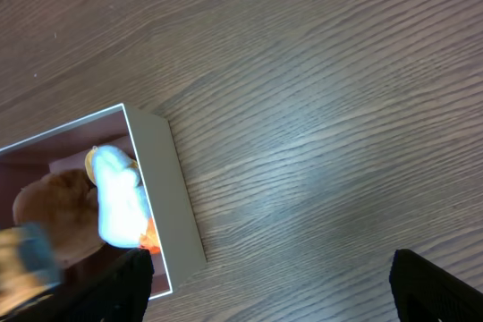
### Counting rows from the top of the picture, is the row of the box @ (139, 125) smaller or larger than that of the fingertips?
Smaller.

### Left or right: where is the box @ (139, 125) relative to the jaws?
Left.

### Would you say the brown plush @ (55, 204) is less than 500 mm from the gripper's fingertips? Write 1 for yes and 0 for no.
1

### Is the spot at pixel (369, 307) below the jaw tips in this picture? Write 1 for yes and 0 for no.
1.

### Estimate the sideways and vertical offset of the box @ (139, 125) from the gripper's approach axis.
Left: 135 mm, then down: 22 mm.

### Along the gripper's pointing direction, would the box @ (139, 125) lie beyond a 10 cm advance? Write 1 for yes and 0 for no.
1

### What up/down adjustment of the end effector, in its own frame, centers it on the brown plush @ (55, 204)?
Down: 102 mm.

